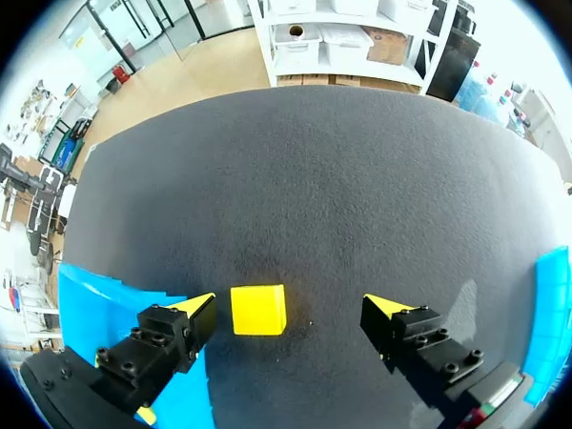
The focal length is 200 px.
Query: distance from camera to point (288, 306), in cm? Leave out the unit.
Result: 13.2
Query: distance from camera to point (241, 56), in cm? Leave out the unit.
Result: 146.9
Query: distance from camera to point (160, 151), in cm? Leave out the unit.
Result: 19.7
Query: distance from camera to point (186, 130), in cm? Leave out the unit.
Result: 20.0
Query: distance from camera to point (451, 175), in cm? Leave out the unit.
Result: 14.5
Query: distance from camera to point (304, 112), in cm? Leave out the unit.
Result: 18.3
